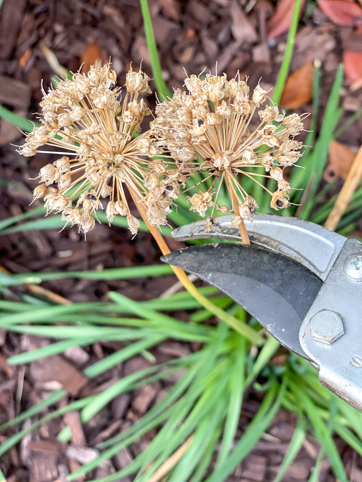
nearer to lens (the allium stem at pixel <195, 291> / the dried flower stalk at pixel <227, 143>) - the dried flower stalk
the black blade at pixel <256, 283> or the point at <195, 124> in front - the point at <195, 124>
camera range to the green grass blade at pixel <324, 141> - 240 millimetres
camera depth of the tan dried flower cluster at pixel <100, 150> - 157 millimetres
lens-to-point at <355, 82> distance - 292 millimetres
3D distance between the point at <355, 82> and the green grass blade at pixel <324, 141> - 76 millimetres
